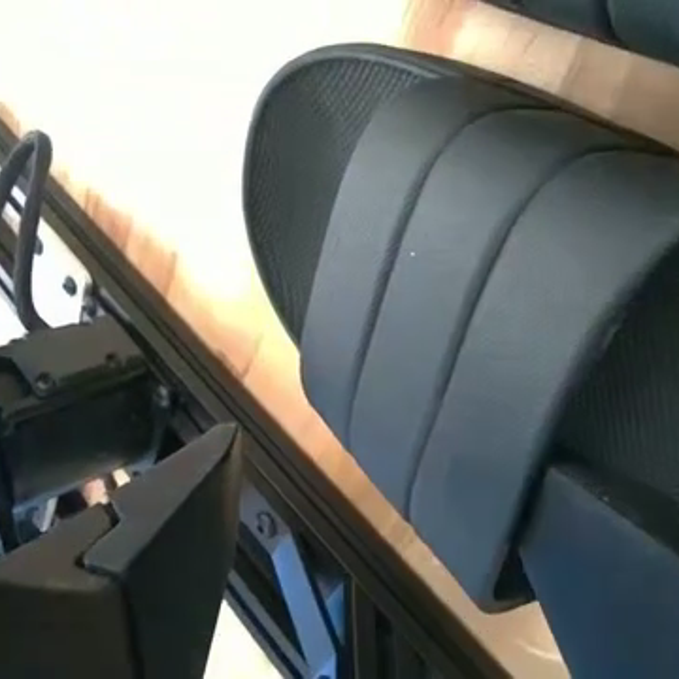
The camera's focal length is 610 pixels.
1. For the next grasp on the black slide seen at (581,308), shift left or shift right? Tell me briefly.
Easy: right.
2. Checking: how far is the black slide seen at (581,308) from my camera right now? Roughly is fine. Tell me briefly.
Estimated at 83 mm.
